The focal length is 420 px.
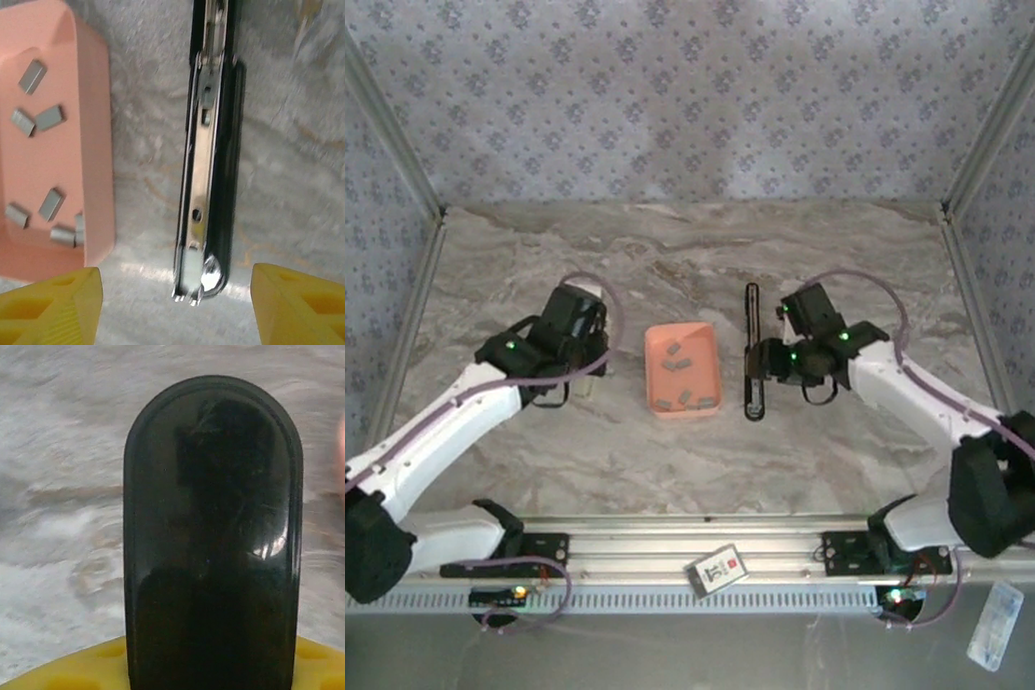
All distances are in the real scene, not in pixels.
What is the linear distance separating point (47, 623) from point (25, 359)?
0.178m

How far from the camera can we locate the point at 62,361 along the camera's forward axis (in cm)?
29.2

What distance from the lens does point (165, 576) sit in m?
0.063

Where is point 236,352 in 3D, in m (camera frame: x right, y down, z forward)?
(0.043, -0.112, 0.280)

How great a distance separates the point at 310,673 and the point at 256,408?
4.4 cm

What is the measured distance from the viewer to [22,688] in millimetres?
67

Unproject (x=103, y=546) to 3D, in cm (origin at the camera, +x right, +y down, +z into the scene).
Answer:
(-4.2, 1.7, 26.5)

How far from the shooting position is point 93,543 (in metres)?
0.266

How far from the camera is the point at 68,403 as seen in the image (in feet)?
0.936

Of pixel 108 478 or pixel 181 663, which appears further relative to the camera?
pixel 108 478

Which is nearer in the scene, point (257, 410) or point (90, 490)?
point (257, 410)

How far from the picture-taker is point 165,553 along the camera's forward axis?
0.206 ft

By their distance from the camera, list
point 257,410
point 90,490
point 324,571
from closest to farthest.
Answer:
1. point 257,410
2. point 324,571
3. point 90,490

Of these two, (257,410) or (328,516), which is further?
(328,516)

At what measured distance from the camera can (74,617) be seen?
10.18 inches

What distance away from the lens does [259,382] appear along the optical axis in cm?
27.4

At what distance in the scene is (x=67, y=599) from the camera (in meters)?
0.261

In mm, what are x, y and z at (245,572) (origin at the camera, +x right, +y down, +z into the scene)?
(11, 8, 62)

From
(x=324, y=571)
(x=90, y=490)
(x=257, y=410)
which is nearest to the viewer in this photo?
(x=257, y=410)

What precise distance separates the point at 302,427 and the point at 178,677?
23.3cm

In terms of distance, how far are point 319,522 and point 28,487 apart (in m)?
0.185

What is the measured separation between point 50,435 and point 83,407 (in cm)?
2.8
